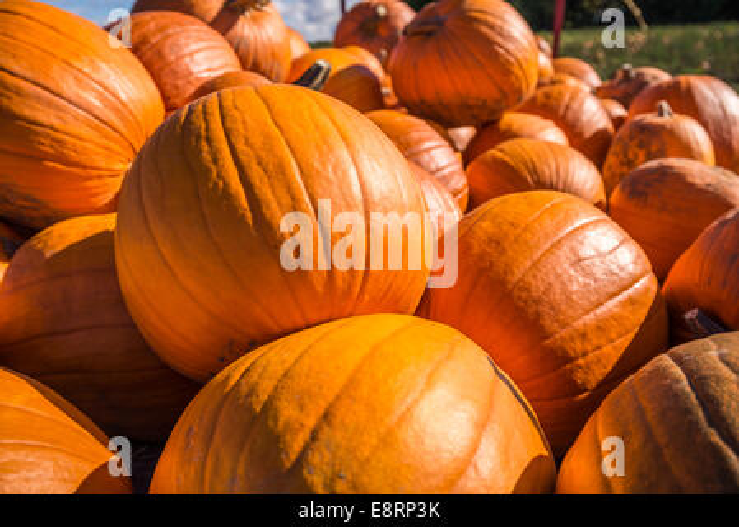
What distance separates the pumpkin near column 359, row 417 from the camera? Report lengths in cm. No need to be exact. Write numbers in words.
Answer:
seventy-three centimetres
